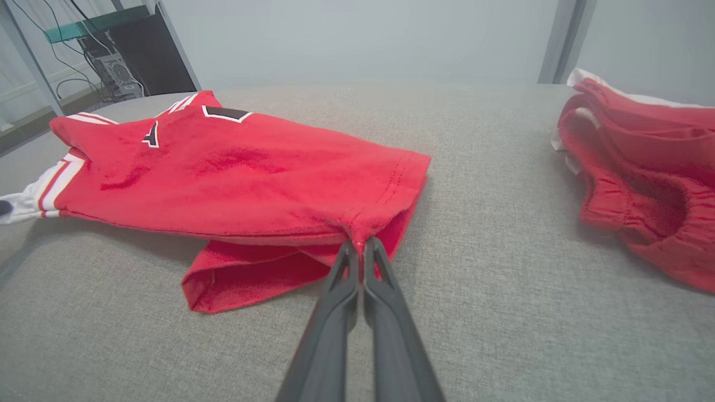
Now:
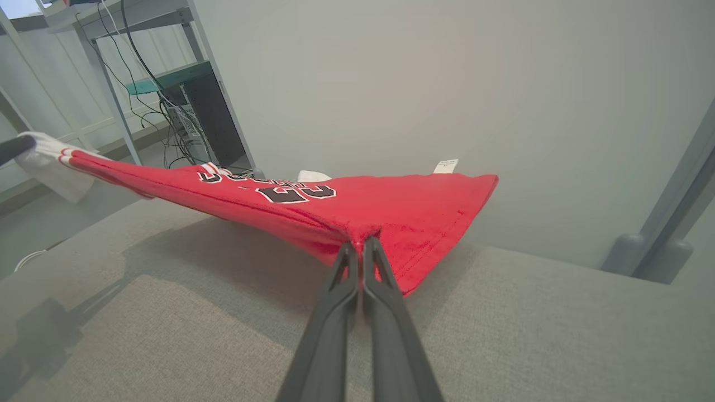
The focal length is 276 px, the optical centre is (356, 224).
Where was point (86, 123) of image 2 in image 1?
out of view
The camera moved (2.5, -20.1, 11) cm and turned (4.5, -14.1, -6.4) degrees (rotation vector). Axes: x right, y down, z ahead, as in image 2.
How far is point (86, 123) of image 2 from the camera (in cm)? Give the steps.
Match in image 1: out of view, so can't triangulate
Estimated depth ≈ 190.5 cm
